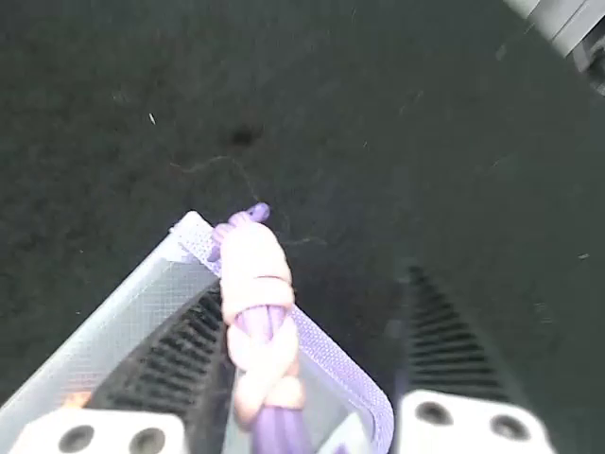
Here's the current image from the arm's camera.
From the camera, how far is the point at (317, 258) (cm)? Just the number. 21
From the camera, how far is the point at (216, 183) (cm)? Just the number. 21
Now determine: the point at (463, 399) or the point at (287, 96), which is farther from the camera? point at (287, 96)
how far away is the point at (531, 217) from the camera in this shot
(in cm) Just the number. 25
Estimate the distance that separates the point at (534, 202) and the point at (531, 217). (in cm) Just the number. 1
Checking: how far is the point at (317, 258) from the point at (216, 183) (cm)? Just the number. 6
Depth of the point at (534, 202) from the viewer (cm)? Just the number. 25
